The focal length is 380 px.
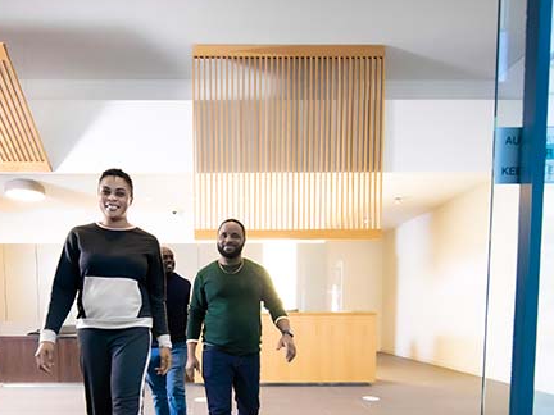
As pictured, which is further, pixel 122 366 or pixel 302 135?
pixel 302 135

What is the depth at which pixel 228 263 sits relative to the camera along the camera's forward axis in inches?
88.3

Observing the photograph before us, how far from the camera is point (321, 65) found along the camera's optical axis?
4853 mm

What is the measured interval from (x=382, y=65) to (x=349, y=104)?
0.62m

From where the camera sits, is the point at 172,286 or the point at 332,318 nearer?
the point at 172,286

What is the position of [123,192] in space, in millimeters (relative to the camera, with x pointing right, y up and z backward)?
(-721, 68, -1699)

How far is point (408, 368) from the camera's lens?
642cm

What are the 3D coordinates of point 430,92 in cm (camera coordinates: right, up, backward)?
(199, 152, -588)

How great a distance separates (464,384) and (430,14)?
4.49m

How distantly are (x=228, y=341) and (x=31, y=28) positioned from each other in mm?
4181

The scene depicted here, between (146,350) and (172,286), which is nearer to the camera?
(146,350)

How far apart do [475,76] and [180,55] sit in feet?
12.9

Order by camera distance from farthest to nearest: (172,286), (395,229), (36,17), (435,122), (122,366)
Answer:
(395,229)
(435,122)
(36,17)
(172,286)
(122,366)

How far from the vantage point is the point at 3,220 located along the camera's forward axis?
5.07 meters

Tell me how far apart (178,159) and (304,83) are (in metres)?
1.74

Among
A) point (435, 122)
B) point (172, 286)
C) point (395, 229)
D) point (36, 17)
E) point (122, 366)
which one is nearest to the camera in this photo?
point (122, 366)

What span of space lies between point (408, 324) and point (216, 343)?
6.37 metres

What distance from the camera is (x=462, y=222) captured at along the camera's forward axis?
653 cm

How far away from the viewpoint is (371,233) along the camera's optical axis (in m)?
4.77

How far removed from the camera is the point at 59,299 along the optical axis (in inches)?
64.6

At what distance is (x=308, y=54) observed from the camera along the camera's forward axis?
479 centimetres

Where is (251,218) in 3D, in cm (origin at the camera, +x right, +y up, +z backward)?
(-34, -14, -459)

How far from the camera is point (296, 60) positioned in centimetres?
479
